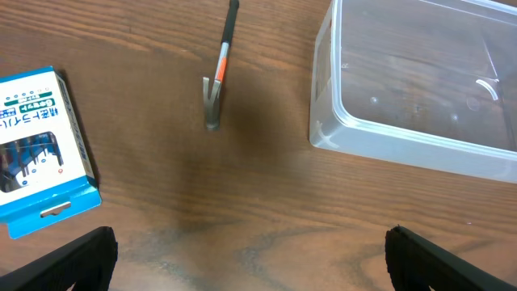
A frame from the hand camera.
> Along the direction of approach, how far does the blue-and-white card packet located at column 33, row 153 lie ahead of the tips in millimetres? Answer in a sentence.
The gripper's remaining advance to be level with the blue-and-white card packet located at column 33, row 153 is 139 mm.
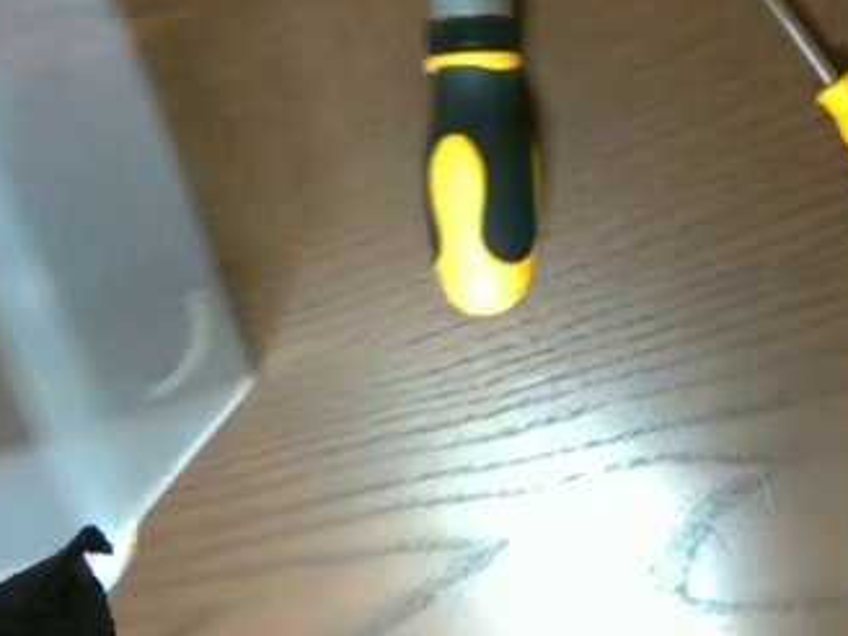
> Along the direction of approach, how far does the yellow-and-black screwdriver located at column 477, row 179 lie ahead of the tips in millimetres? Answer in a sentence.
The gripper's remaining advance to be level with the yellow-and-black screwdriver located at column 477, row 179 is 129 mm.
